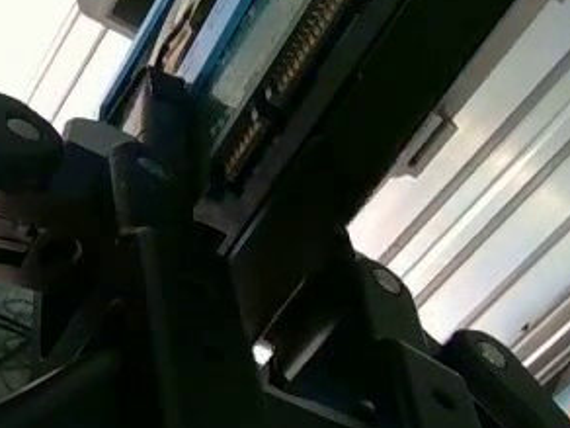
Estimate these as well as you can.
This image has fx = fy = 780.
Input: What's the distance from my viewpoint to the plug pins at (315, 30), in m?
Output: It's 0.114 meters away.
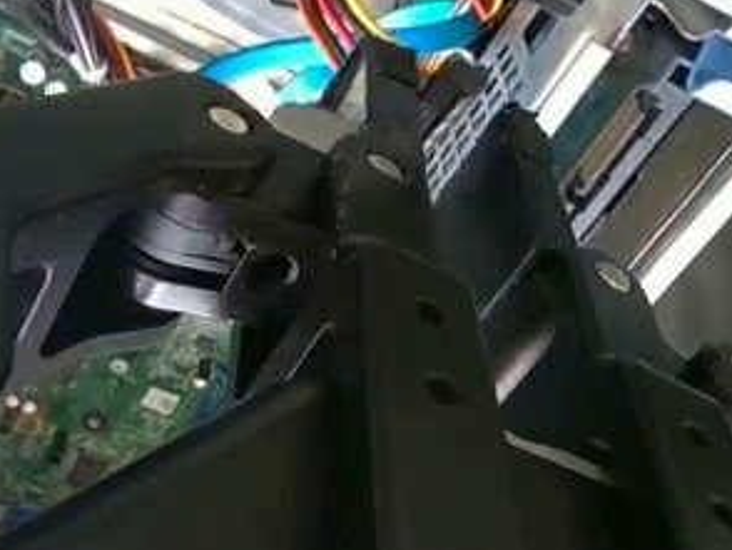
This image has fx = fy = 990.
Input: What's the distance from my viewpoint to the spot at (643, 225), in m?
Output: It's 0.199 meters away.
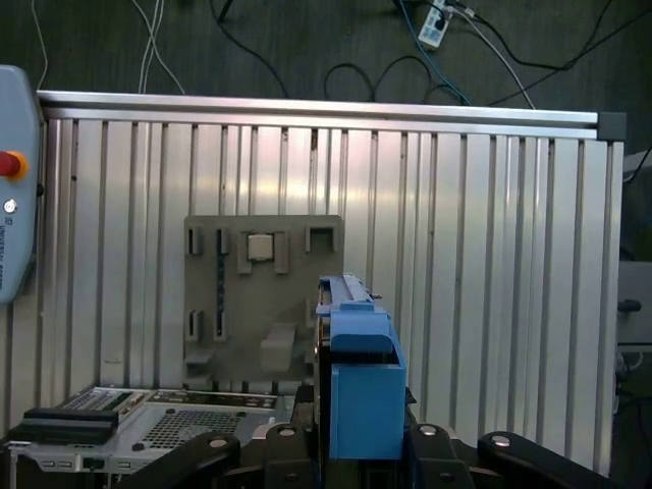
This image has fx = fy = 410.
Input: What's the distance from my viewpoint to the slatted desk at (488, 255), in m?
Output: It's 0.543 meters away.
